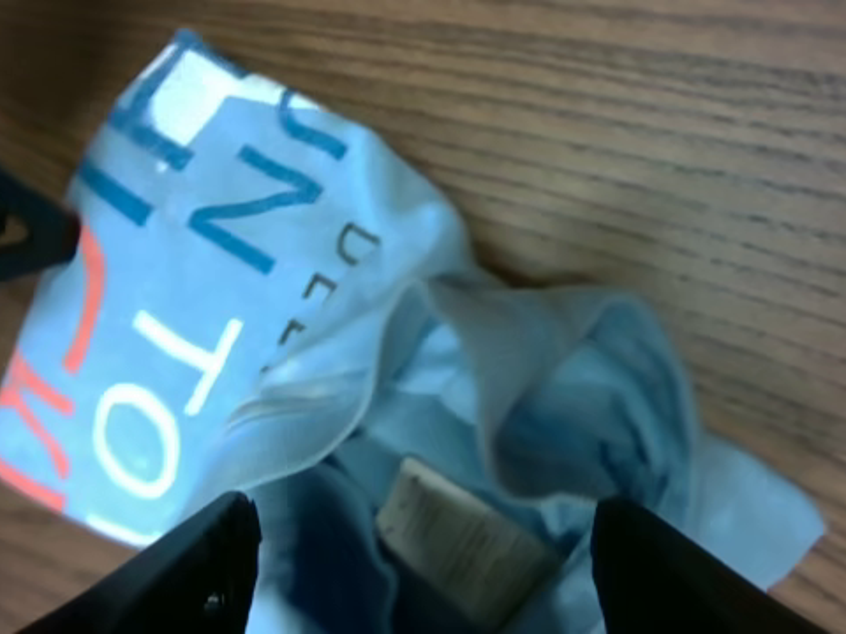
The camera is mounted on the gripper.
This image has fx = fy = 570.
How far ahead of the fingertips, along the gripper's axis, is the pale label at (455,518) (cm)? -> 3.7
What lateral offset do the fingertips have to make up to be aligned with the pale label at (455,518) (cm)? Positive means right. -> 0.8
